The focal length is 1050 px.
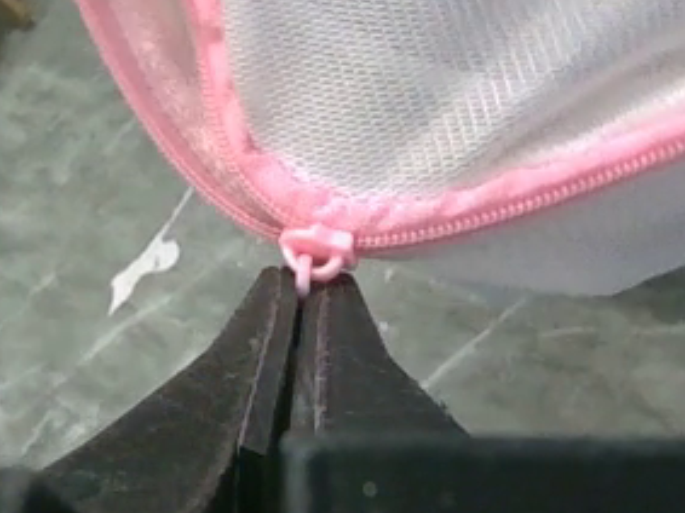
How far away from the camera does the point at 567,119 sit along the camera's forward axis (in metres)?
0.134

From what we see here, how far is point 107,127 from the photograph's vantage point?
40.6 cm

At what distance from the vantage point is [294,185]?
5.43 inches

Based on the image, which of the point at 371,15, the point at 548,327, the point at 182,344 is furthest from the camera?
the point at 182,344

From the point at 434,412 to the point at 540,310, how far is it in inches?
9.64

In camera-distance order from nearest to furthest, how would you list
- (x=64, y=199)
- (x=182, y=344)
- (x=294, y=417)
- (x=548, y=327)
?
(x=294, y=417), (x=548, y=327), (x=182, y=344), (x=64, y=199)

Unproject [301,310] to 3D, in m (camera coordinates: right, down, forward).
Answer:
(-0.005, 0.006, 0.124)

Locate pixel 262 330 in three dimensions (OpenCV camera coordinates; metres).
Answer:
(-0.009, 0.008, 0.116)

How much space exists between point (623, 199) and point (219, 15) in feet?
0.192

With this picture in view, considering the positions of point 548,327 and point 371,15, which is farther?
point 548,327

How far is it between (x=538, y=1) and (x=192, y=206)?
0.266 metres

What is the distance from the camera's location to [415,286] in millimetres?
347

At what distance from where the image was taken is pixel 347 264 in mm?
137

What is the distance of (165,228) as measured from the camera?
383mm

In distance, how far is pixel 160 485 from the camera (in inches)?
2.98

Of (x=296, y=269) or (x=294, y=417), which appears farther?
(x=296, y=269)

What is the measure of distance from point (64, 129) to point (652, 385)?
241 millimetres

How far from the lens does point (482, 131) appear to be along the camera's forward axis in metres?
0.134

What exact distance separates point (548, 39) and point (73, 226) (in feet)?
0.967

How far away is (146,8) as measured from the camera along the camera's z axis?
142mm

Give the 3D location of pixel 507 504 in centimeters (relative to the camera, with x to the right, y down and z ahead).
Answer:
(0.5, 0.8, 3.3)

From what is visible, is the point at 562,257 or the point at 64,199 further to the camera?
the point at 64,199
